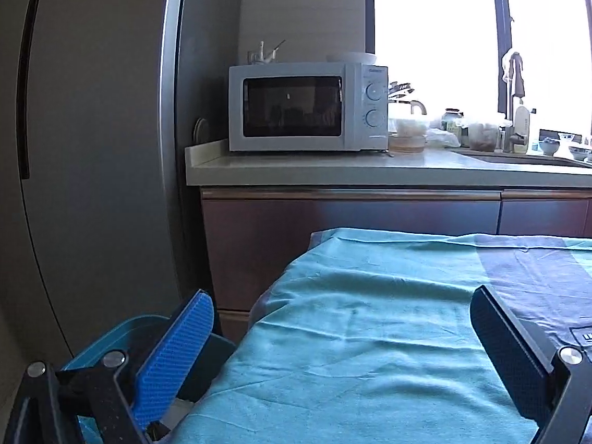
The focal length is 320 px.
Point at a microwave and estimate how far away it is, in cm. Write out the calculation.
Position in the image: (280, 106)
Endpoints: (228, 106), (387, 106)
Size in the image = 387 - 228 = 159 px
Actual size ~ 44.7 cm
Depth = focal length * actual size / size in the image = 320 * 44.7 / 159 = 90.0 cm
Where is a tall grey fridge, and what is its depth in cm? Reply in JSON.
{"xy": [107, 37], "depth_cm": 49.5}
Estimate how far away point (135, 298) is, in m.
0.639
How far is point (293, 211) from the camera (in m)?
0.702
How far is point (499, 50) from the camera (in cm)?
128.3
